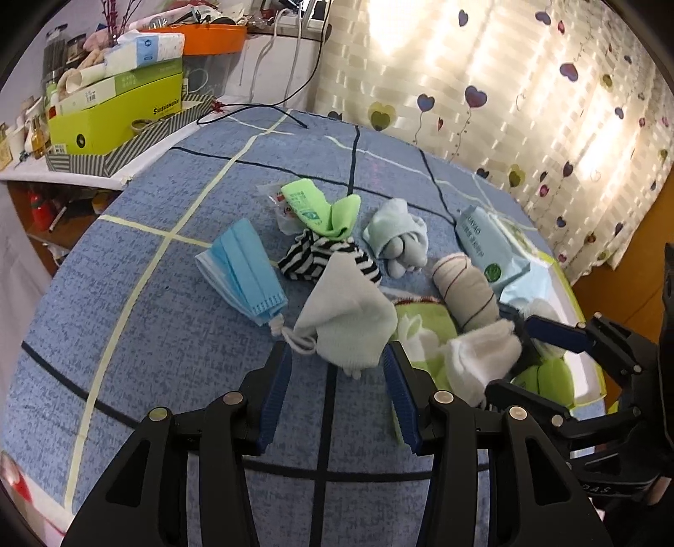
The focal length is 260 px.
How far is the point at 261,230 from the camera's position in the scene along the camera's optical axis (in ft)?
0.779

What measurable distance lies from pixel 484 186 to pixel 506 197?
8.4 centimetres

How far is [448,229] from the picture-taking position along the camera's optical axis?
0.334 m

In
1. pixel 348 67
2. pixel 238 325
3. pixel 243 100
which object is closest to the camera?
pixel 238 325

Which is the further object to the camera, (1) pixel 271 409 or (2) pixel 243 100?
(2) pixel 243 100

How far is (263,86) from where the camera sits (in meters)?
0.539

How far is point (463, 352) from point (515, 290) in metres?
0.150

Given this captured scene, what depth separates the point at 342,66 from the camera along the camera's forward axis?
1.397ft

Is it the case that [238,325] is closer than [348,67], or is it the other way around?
[238,325]

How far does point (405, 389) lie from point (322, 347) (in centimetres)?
8.1

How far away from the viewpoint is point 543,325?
143 mm

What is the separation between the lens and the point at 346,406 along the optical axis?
16.0 centimetres

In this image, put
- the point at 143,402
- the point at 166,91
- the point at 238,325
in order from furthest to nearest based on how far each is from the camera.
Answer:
the point at 166,91 > the point at 238,325 > the point at 143,402

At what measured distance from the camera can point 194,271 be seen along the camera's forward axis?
19.0 centimetres

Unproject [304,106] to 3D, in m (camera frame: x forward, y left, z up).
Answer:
(0.533, 0.075, 0.437)

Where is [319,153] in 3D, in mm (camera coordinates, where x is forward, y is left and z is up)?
(372, 25, 202)

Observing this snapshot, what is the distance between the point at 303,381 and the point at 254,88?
0.739m

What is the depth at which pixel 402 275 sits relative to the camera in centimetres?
24.6

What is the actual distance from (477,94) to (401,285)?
64.2 centimetres

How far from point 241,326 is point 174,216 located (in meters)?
0.141

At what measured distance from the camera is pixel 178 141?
32.7cm

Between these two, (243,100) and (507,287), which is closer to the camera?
(507,287)

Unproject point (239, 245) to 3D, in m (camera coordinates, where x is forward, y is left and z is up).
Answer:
(0.178, 0.069, 0.027)
